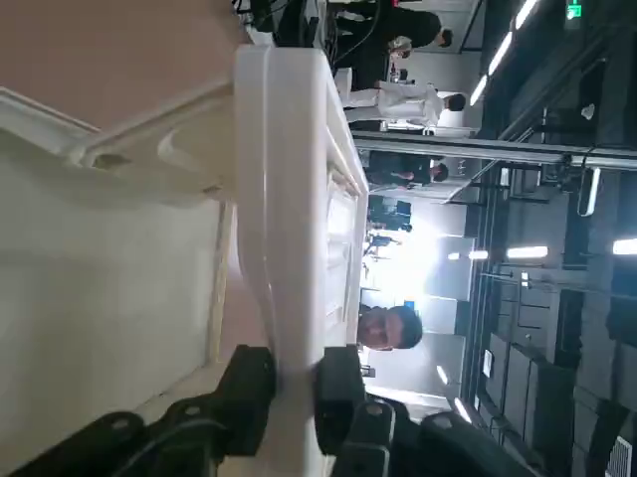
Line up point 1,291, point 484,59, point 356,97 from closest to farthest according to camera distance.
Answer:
point 1,291 → point 356,97 → point 484,59

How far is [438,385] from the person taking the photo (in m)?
6.41

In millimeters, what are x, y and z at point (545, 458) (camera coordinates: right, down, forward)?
(2704, 2610, 4598)

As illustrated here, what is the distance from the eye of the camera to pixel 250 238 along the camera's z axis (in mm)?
117

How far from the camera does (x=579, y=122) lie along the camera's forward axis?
3964 millimetres

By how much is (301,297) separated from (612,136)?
4.20m

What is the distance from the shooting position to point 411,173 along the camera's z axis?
5.17 metres

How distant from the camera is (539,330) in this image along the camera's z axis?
16.789 ft

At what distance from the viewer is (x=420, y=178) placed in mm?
5208

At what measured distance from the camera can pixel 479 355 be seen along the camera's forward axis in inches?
249.68

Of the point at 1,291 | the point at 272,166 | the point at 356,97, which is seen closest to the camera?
the point at 272,166

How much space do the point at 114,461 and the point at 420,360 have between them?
22.565 feet

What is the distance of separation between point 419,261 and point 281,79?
662.5cm

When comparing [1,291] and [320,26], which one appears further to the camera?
[320,26]

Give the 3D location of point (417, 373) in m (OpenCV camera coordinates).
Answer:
(1.614, 2.201, 6.460)

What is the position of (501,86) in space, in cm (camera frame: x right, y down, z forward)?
(267.7, -232.7, 569.7)

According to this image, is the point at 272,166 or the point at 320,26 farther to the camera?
the point at 320,26

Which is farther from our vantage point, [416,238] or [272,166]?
[416,238]

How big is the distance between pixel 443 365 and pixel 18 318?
683.6cm

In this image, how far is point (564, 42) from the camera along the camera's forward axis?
4266 millimetres

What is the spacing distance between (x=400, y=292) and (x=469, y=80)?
3653mm

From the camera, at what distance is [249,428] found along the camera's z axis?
100 mm

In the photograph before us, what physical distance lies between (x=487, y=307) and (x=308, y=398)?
6844mm
